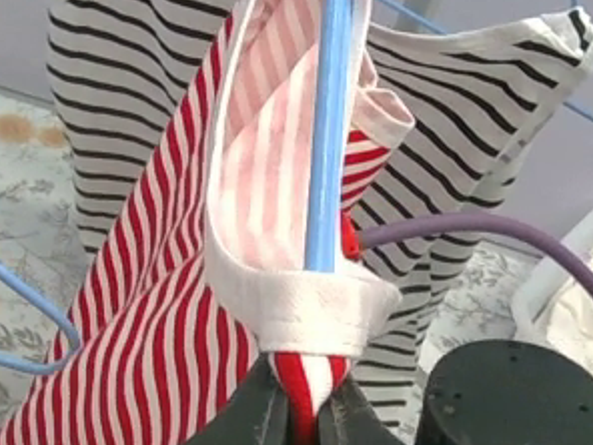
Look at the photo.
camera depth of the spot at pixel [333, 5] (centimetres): 14
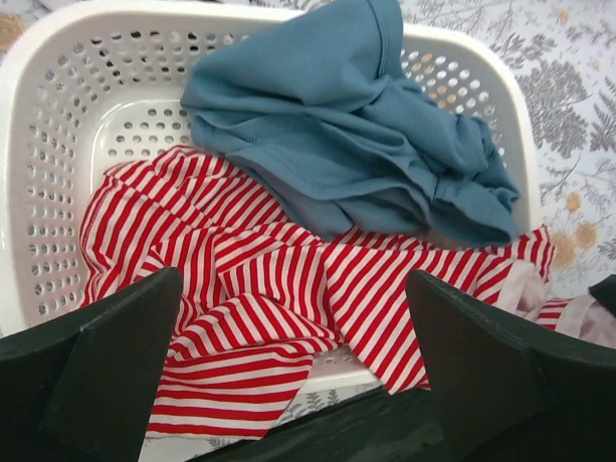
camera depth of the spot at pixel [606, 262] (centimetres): 44
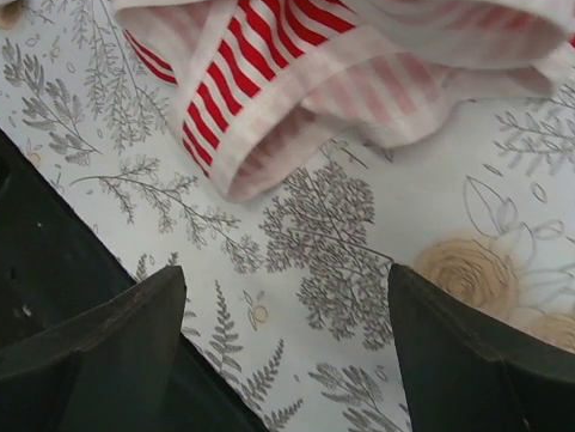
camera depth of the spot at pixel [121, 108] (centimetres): 26
